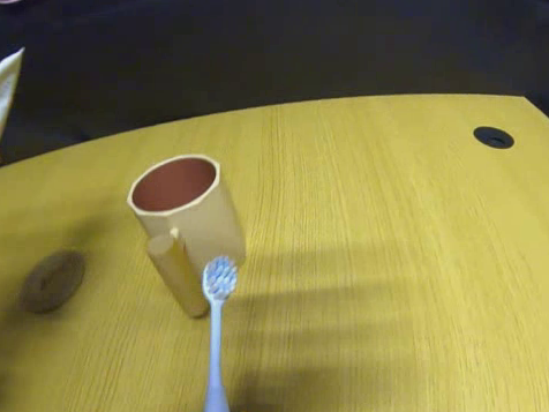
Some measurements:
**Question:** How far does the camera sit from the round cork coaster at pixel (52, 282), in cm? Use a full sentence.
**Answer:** Seen from the camera, the round cork coaster at pixel (52, 282) lies at a depth of 36.3 cm.

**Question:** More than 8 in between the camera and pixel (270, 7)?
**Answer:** Yes

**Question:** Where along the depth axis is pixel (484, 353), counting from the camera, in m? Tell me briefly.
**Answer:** Looking through the camera, pixel (484, 353) is about 0.232 m away.

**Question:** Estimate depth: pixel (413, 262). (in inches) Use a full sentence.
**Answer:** Relative to the camera, pixel (413, 262) sits at a depth of 12.3 in.

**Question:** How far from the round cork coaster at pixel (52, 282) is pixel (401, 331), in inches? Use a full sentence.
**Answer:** The distance separating pixel (401, 331) and the round cork coaster at pixel (52, 282) is roughly 14.6 in.

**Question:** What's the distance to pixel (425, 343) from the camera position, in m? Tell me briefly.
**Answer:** The depth of pixel (425, 343) is 0.250 m.

